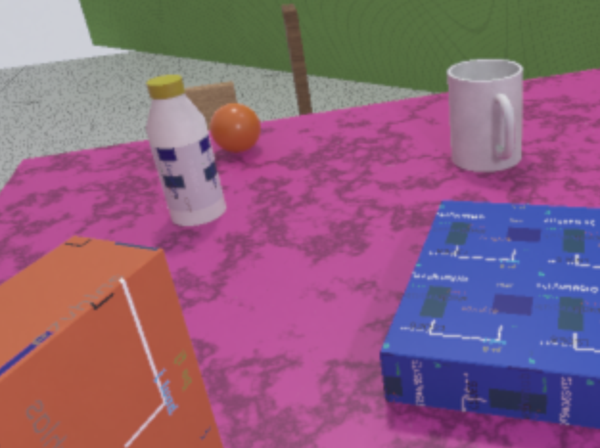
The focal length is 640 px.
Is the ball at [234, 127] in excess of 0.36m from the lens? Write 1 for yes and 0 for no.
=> 1
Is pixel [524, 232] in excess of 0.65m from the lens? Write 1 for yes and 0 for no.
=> 0
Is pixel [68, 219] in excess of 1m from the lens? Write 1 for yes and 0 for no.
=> 0
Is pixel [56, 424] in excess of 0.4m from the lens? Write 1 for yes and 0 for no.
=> 0
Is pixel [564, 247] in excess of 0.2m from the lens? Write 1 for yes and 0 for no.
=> 1
